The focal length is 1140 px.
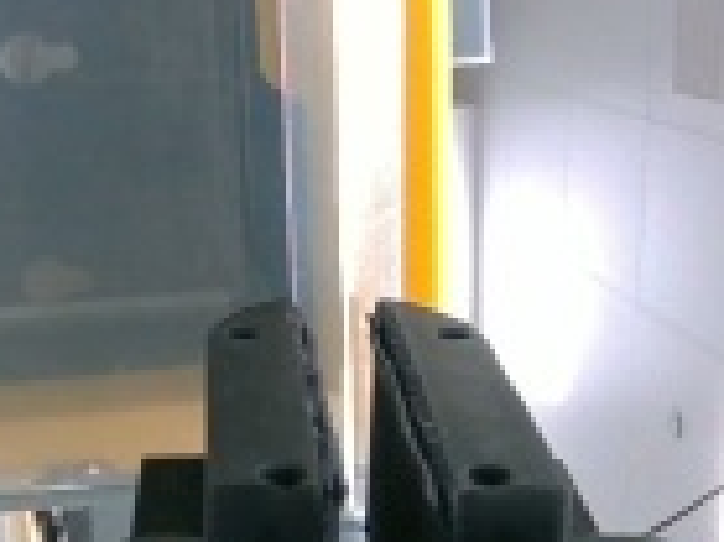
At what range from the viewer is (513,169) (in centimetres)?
311.6

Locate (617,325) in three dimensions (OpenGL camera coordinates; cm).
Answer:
(60.1, -13.4, -278.3)

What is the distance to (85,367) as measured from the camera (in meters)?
0.152

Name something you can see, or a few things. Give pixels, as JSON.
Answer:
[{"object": "drawer", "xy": [320, 96]}]

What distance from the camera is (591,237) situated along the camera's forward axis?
2820 mm

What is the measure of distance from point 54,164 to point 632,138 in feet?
8.418

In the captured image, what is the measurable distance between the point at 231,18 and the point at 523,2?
113.31 inches

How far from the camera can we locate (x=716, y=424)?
2.481 metres

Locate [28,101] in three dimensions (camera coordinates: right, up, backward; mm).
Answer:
(-41, 21, -136)

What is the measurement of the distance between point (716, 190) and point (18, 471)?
2365 mm

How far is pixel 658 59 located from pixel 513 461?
251.5cm

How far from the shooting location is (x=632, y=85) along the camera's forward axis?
8.458 ft

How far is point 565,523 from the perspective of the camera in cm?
7.6

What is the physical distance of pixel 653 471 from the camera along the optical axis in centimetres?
272.9

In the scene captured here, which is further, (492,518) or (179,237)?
(179,237)

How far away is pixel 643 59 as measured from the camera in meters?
2.526
